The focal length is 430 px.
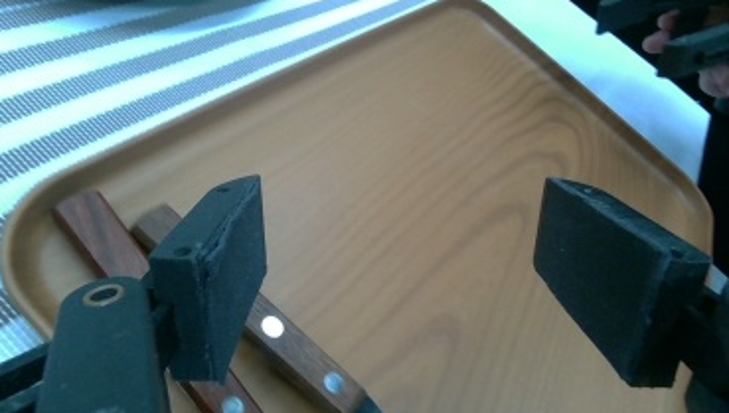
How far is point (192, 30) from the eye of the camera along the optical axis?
0.23 meters

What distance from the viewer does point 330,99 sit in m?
0.24

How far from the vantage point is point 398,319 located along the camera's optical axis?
181mm

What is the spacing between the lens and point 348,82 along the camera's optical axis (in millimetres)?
250

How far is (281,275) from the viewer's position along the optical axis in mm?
170

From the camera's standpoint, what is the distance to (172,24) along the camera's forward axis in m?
0.22

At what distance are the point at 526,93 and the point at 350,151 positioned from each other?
0.18m

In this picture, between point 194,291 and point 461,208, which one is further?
point 461,208

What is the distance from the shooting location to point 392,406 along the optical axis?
16.1 centimetres

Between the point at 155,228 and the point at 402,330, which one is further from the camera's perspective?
the point at 402,330

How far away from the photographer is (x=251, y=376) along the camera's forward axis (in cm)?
14.6

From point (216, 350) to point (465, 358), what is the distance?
0.14 metres

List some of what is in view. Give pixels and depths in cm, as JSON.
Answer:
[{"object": "knife handle", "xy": [91, 224], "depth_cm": 14.1}, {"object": "fork handle", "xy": [299, 352], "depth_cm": 14.2}]

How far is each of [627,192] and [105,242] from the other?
0.33 metres

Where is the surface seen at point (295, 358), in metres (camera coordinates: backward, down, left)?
(-0.141, 0.050, 0.023)

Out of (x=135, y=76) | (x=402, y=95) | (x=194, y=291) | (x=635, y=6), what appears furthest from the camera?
(x=635, y=6)

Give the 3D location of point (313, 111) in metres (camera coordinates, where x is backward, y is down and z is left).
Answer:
(-0.225, -0.050, 0.027)

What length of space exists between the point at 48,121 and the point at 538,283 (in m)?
0.24
